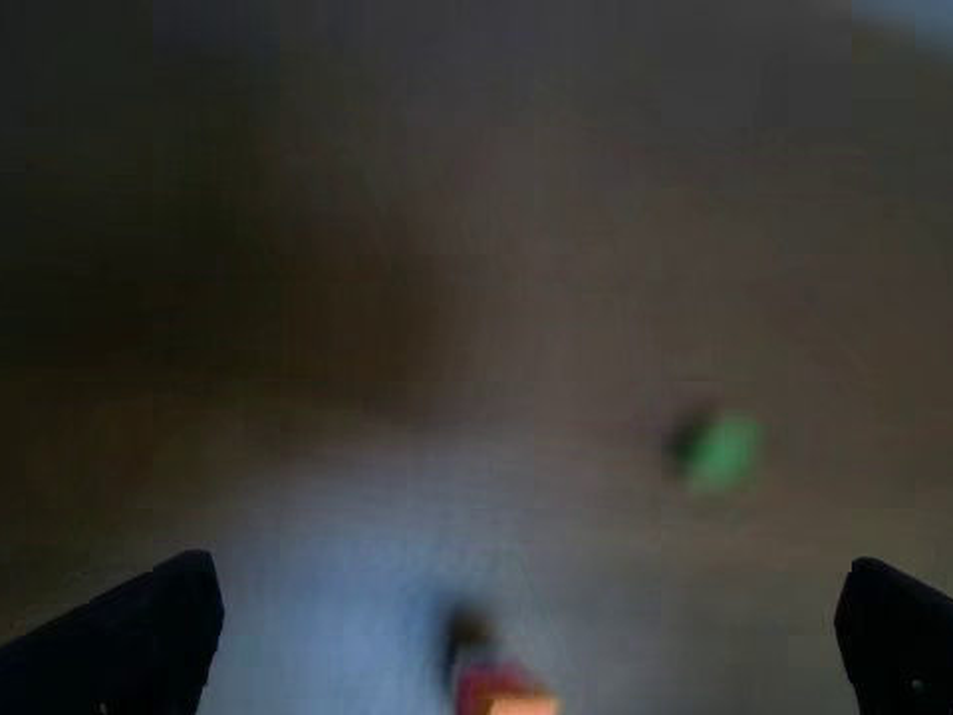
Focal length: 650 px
If the gripper were to line up with the green cube seen at (717, 447), would it shift left or right? Format: JSON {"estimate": "right"}
